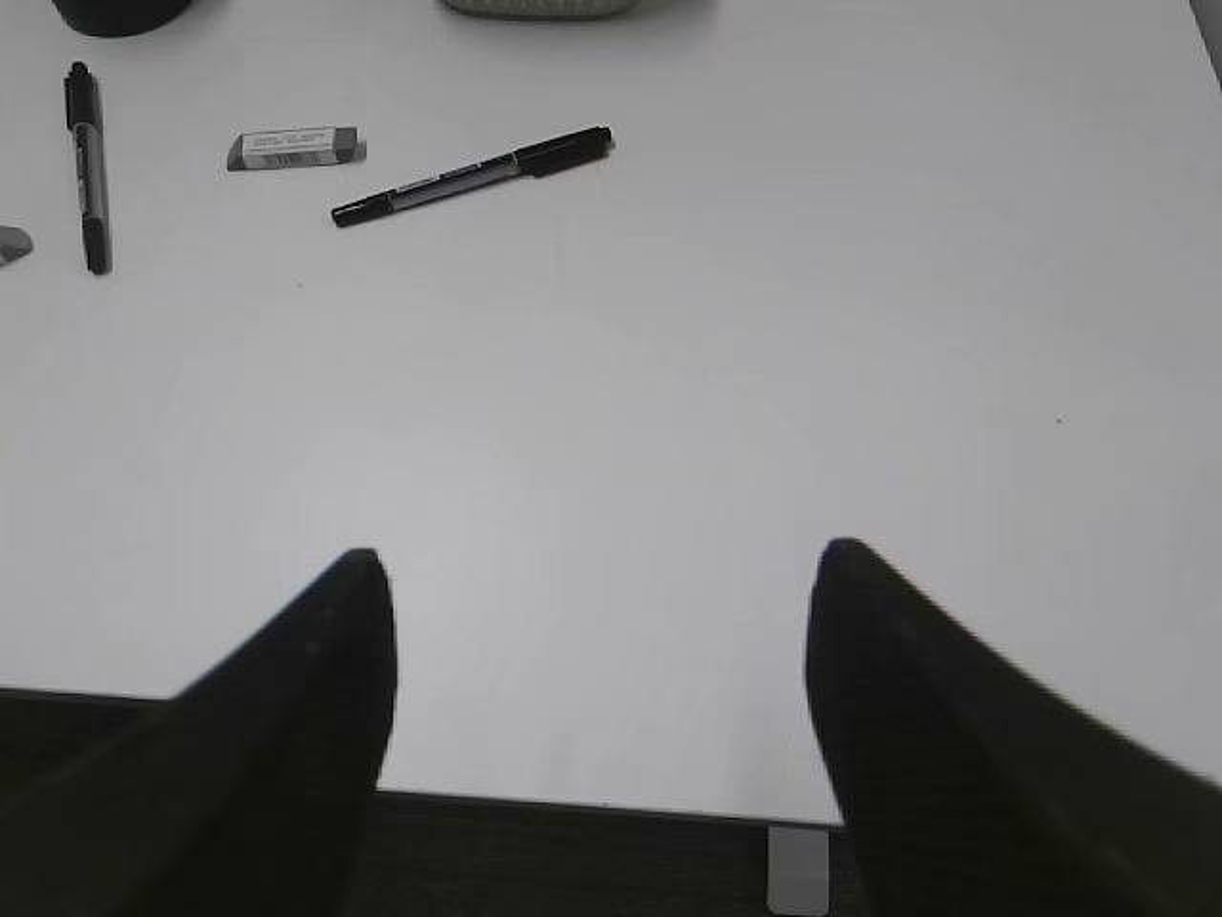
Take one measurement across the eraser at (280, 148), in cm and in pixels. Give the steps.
Real size: about 6.3 cm
Endpoints: (230, 152), (366, 143)
Size in pixels = sqrt((366 - 230)^2 + (152 - 143)^2) = 136 px
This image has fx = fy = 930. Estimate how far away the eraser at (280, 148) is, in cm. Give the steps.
Distance = focal length * real size / size in pixels = 930 * 6.3 / 136 = 43.1 cm
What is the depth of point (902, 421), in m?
0.382
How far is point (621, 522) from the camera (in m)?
0.361
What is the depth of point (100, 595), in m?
0.351
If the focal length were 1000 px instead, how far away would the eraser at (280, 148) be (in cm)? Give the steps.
Distance = focal length * real size / size in pixels = 1000 * 6.3 / 136 = 46.3 cm
